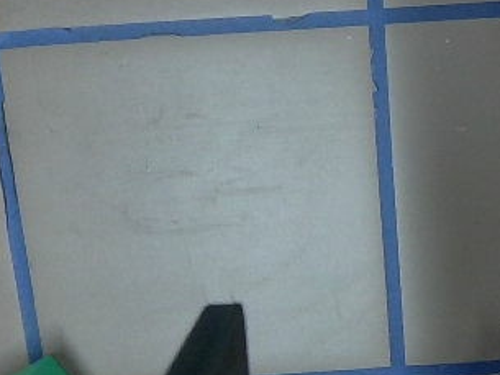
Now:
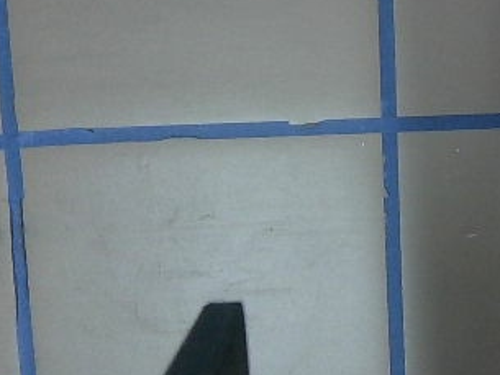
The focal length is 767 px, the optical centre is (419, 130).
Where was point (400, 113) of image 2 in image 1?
[387, 4]
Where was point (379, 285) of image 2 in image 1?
[371, 181]
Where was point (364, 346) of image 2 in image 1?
[358, 242]
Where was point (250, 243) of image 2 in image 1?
[237, 141]
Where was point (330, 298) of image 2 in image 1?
[321, 196]
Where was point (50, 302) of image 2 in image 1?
[39, 205]
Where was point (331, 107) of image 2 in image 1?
out of view
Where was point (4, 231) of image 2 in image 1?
out of view
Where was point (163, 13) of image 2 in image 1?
out of view
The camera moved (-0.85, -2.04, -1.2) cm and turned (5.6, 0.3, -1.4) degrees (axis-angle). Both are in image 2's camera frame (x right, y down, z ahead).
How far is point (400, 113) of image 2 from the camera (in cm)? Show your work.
In image 1: (387, 4)
Lens distortion: small
With the camera's turn undone = (387, 4) rotated by (-5.6, -0.3, 1.4) degrees = (385, 79)
Parallax in y = 79 - 113 = -34 px
Pixels from centre = 79 - 130 = -51 px
Depth = (focal length × move down - pixels from centre × move ahead) / parallax = (767 × (-2.04) - (-51) × (-1.2)) / (-34) = (-1564.68 - 61.2) / (-34) = -1625.88 / (-34) = 47.8 cm
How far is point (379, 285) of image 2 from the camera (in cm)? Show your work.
In image 1: (371, 181)
Lens distortion: small
With the camera's turn undone = (371, 181) rotated by (-5.6, -0.3, 1.4) degrees = (364, 256)
Parallax in y = 256 - 285 = -29 px
Pixels from centre = 256 - 130 = 126 px
Depth = (focal length × move down - pixels from centre × move ahead) / parallax = (767 × (-2.04) - 126 × (-1.2)) / (-29) = (-1564.68 - (-151.2)) / (-29) = -1413.48 / (-29) = 48.7 cm
